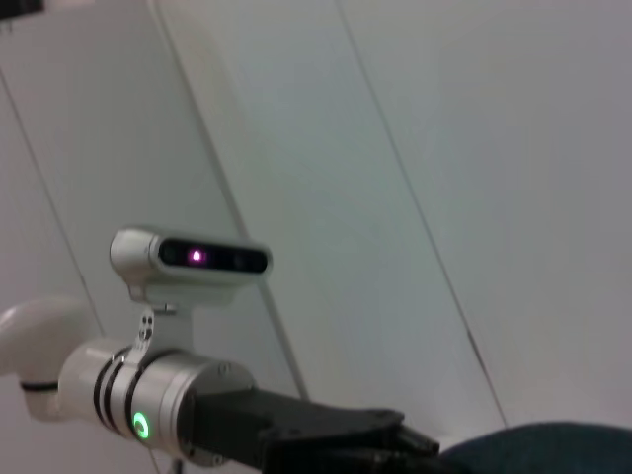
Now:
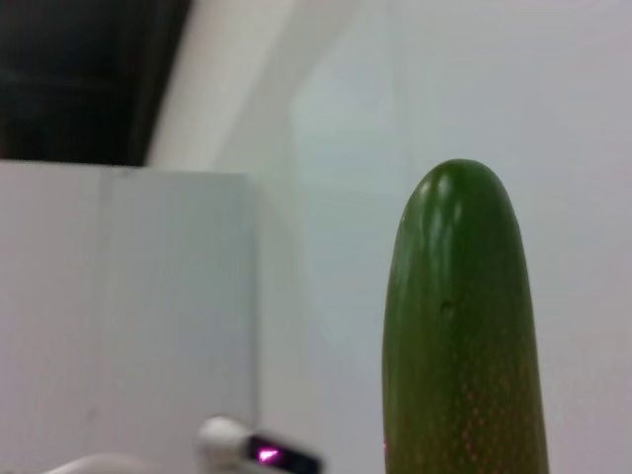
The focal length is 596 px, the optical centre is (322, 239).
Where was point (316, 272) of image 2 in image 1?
[235, 79]
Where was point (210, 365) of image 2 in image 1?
[168, 214]
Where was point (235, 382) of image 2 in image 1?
[200, 222]
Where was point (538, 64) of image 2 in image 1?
out of view
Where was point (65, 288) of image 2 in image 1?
out of view
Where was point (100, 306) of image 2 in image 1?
[27, 188]
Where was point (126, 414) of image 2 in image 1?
[102, 284]
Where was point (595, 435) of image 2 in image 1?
[556, 148]
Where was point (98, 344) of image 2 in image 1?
[42, 227]
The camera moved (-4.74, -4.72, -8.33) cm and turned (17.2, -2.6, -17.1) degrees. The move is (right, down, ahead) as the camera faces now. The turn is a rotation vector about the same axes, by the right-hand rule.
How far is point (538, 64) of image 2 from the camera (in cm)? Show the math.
Match in image 1: out of view, so can't triangulate
Estimated depth ≈ 58.7 cm
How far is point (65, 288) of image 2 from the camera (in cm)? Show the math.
Match in image 1: out of view, so can't triangulate
Estimated depth ≈ 129.0 cm
